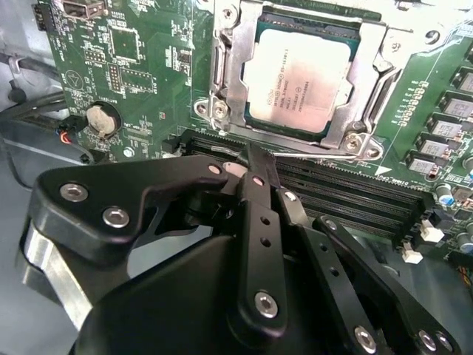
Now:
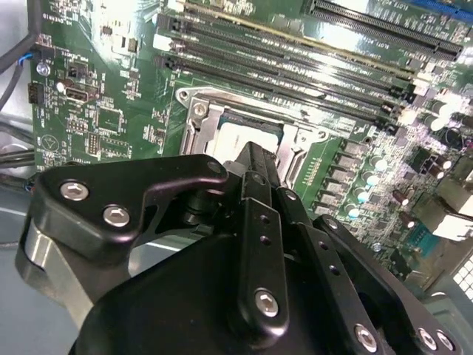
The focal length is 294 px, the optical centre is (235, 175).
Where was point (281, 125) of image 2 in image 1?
[358, 25]
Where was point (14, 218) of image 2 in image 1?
[59, 164]
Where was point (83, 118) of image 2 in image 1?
[98, 45]
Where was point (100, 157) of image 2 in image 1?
[125, 93]
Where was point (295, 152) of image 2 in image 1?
[380, 73]
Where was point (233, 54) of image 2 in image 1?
out of view
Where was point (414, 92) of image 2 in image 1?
out of view
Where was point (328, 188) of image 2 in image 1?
[436, 131]
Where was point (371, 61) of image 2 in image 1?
out of view
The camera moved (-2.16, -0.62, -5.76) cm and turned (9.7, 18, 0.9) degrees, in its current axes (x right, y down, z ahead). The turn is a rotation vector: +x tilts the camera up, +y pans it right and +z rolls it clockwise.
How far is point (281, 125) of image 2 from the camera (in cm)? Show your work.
In image 1: (358, 25)
Lens distortion: small
Without the rotation = (358, 25) rotated by (-9.7, -18, -0.9) degrees = (253, 91)
Parallax in y = 91 - 125 = -34 px
Pixels from centre = 91 - 175 = -84 px
Depth = (focal length * move down - pixels from centre * move ahead) / parallax = (294 * (-0.62) - (-84) * (-5.76)) / (-34) = (-182.28 - 483.84) / (-34) = -666.12 / (-34) = 19.6 cm
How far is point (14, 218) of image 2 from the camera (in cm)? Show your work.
In image 1: (59, 164)
Lens distortion: small
Without the rotation = (59, 164) rotated by (-9.7, -18, -0.9) degrees = (-105, 223)
Parallax in x = -105 - 14 = -119 px
Pixels from centre = -105 - 235 = -340 px
Depth = (focal length * move right - pixels from centre * move ahead) / parallax = (294 * (-2.16) - (-340) * (-5.76)) / (-119) = (-635.04 - 1958.4) / (-119) = -2593.44 / (-119) = 21.8 cm
